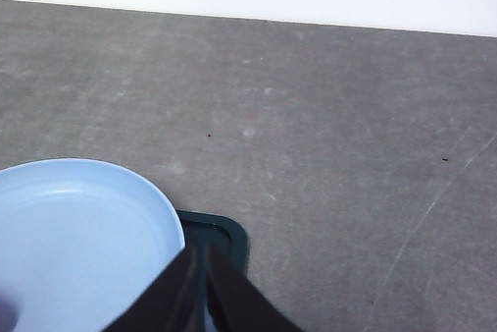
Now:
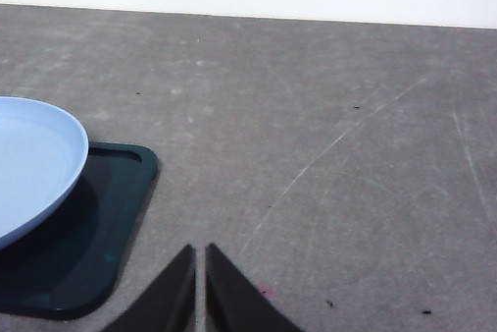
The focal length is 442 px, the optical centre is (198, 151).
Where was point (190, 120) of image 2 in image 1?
[270, 175]
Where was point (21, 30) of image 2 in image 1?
[74, 43]
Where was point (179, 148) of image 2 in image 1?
[264, 216]
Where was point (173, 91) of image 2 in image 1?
[245, 133]
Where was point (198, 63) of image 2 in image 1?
[266, 91]
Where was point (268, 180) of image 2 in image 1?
[364, 264]
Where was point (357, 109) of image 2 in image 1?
[446, 162]
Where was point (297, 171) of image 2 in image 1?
[394, 252]
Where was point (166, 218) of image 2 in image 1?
hidden
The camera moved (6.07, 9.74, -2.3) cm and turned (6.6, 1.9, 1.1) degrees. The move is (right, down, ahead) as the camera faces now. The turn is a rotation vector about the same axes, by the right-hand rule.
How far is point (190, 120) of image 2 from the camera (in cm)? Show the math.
Match in image 1: (270, 175)
Lens distortion: small
Corrected for the turn = (270, 175) rotated by (-6.6, -1.9, -1.1) degrees = (257, 225)
Disparity in y = 225 - 120 = 105 px
Pixels from centre = 225 - 151 = 74 px
Depth = (focal length * move down - pixels from centre * move ahead) / disparity = (442 * 9.74 - 74 * (-2.3)) / 105 = (4305.08 - (-170.2)) / 105 = 4475.28 / 105 = 42.6 cm
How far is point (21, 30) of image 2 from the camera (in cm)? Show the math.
Match in image 1: (74, 43)
Lens distortion: small
Corrected for the turn = (74, 43) rotated by (-6.6, -1.9, -1.1) degrees = (59, 97)
Disparity in y = 97 - 30 = 67 px
Pixels from centre = 97 - 151 = -54 px
Depth = (focal length * move down - pixels from centre * move ahead) / disparity = (442 * 9.74 - (-54) * (-2.3)) / 67 = (4305.08 - 124.2) / 67 = 4180.88 / 67 = 62.4 cm
